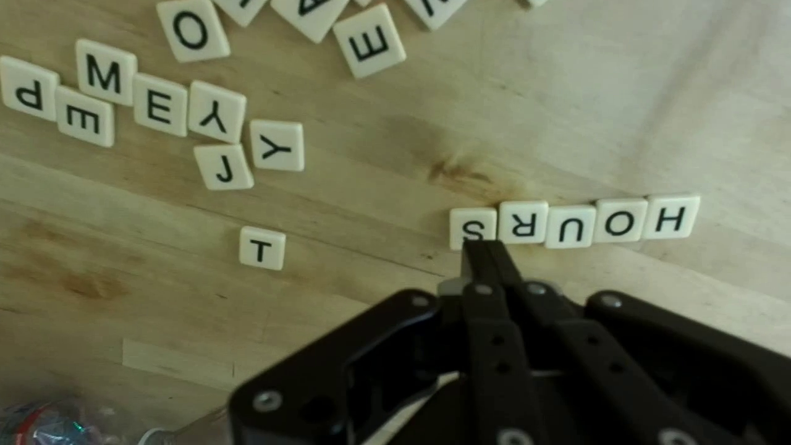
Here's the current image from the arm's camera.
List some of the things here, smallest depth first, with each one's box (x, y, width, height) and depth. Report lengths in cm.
1. white letter tile: [334, 4, 73, 74], 14.5 cm
2. white letter tile: [156, 0, 75, 63], 14.8 cm
3. white letter tile: [75, 39, 63, 67], 15.7 cm
4. white letter tile: [0, 56, 60, 66], 16.2 cm
5. white letter tile: [133, 73, 55, 64], 16.3 cm
6. white letter tile: [188, 81, 59, 62], 16.3 cm
7. white letter tile: [56, 85, 59, 63], 16.6 cm
8. white letter tile: [250, 120, 55, 51], 16.9 cm
9. white letter tile: [642, 193, 59, 46], 17.3 cm
10. white letter tile: [593, 198, 55, 45], 17.5 cm
11. white letter tile: [194, 145, 60, 45], 17.5 cm
12. white letter tile: [545, 205, 51, 44], 17.8 cm
13. white letter tile: [498, 201, 51, 43], 17.9 cm
14. white letter tile: [239, 226, 47, 45], 19.5 cm

